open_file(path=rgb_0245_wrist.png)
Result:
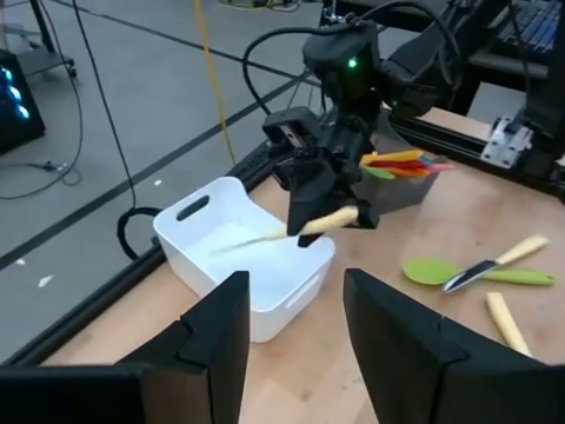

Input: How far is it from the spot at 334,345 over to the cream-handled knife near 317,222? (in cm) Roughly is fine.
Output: 15 centimeters
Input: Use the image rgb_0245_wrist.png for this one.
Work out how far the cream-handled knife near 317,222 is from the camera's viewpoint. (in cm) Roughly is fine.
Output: 39 centimeters
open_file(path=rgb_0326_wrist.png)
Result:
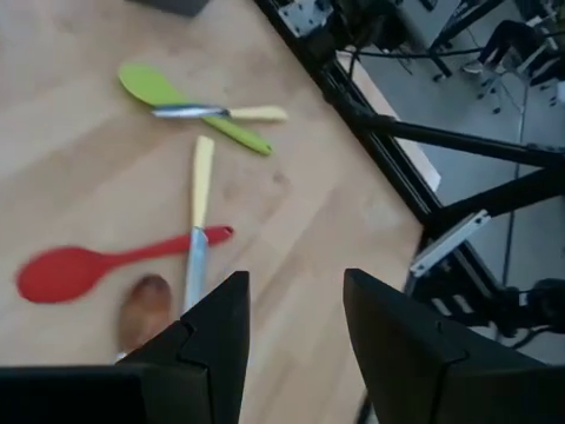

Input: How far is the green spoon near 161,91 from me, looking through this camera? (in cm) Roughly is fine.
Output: 40 centimeters
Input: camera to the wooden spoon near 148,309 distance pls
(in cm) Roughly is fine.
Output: 31 centimeters
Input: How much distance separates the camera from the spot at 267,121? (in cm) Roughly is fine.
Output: 52 centimeters
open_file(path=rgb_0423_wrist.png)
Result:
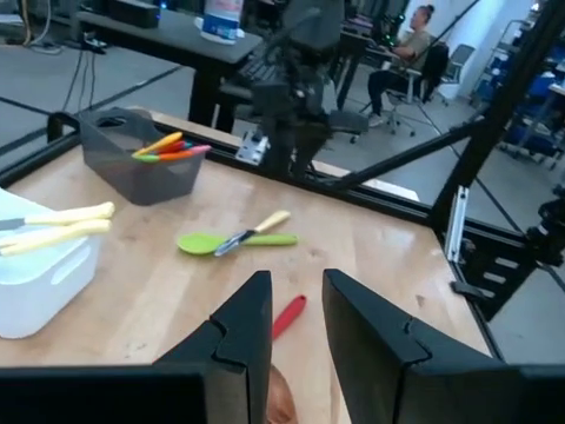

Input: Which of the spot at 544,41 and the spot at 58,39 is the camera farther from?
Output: the spot at 58,39
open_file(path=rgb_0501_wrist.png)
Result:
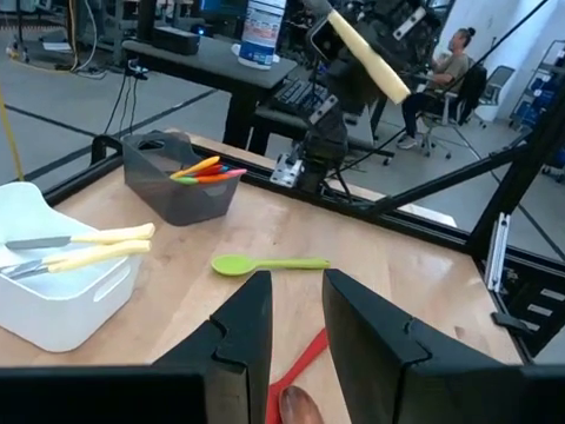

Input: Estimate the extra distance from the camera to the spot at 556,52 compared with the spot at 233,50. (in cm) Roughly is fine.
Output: 390 centimeters
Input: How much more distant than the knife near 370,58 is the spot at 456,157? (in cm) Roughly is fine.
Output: 418 centimeters
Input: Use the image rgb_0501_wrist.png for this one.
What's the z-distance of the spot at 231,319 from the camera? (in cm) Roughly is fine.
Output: 7 centimeters
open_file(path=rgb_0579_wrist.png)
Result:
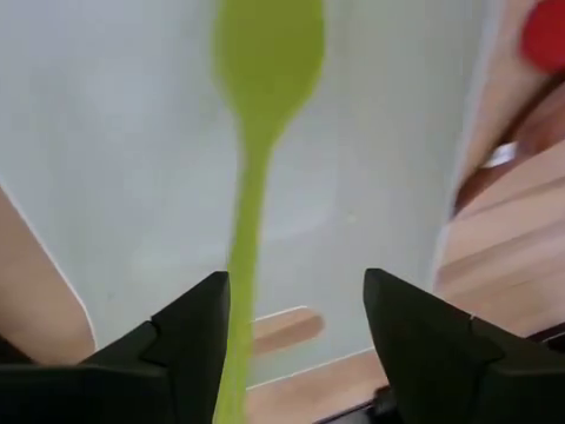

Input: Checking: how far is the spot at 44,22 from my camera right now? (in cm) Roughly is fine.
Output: 13 centimeters
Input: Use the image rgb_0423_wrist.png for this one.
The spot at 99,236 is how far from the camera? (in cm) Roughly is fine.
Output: 40 centimeters
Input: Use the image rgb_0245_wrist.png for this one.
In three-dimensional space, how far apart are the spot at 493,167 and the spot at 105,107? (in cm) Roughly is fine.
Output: 254 centimeters
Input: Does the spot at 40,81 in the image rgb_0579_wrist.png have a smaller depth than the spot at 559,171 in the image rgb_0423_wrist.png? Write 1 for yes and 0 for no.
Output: 1
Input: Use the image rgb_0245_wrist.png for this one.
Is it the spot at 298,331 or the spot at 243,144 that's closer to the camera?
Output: the spot at 298,331
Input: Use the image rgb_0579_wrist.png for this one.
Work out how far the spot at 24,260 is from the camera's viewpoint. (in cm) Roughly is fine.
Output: 19 centimeters
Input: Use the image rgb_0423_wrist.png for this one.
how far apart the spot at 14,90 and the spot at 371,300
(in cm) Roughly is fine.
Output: 366 centimeters
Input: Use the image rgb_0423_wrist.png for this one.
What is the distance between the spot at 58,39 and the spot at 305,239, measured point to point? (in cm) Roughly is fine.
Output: 481 centimeters
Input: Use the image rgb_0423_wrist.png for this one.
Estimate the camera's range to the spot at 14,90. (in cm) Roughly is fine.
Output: 288 centimeters
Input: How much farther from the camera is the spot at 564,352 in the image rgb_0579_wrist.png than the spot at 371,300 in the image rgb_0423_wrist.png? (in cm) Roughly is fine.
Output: 32 centimeters
